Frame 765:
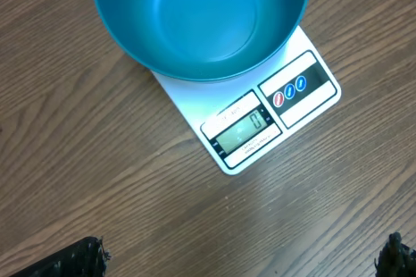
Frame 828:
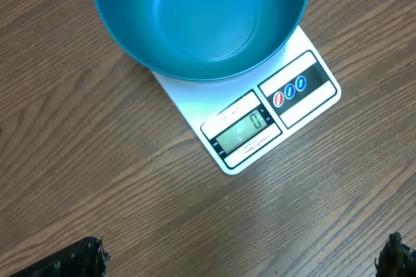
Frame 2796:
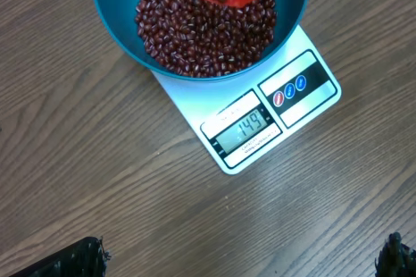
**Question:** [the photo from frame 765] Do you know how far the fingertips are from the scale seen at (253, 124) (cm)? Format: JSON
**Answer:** {"estimate_cm": 21.5}

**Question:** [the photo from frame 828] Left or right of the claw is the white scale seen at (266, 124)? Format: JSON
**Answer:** {"estimate": "right"}

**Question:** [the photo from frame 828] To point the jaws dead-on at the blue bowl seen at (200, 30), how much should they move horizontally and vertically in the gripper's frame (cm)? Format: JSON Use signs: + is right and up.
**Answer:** {"right_cm": -4.6, "up_cm": 5.3}

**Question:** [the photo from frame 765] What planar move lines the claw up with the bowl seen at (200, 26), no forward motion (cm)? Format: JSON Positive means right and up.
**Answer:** {"right_cm": -4.6, "up_cm": 5.7}

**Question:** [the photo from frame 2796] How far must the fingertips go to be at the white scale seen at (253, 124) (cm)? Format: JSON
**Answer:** {"estimate_cm": 21.8}

